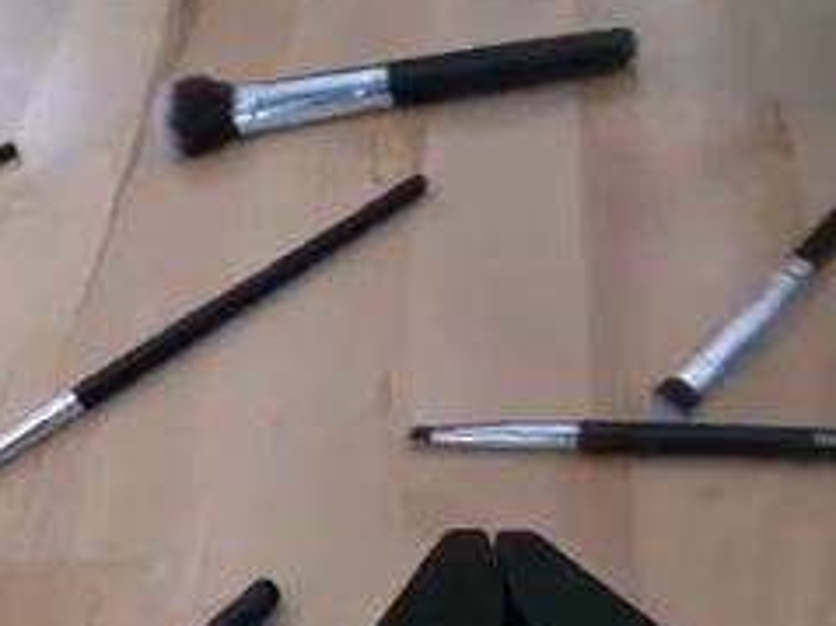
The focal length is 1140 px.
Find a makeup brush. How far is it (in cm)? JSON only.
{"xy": [215, 110], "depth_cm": 32.6}
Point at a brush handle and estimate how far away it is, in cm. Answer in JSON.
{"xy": [501, 68], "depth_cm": 31.2}
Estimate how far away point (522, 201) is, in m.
0.28
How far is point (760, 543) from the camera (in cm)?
20.7
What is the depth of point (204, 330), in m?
0.28
